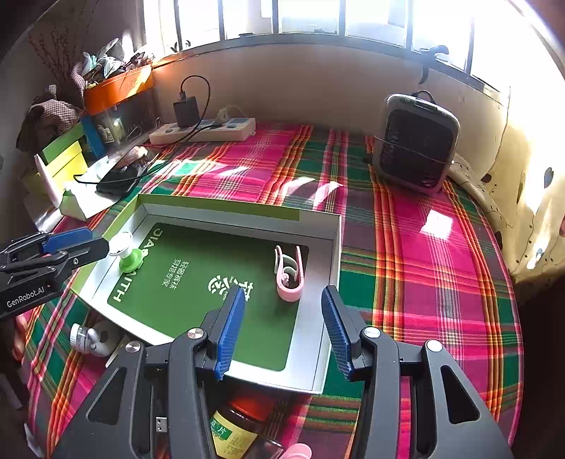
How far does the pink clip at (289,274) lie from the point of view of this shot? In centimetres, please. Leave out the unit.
18.0
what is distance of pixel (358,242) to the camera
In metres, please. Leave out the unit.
0.217
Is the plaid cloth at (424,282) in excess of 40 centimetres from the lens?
No.
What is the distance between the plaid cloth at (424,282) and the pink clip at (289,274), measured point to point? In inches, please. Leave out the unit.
5.4
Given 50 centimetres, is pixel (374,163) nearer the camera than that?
Yes.
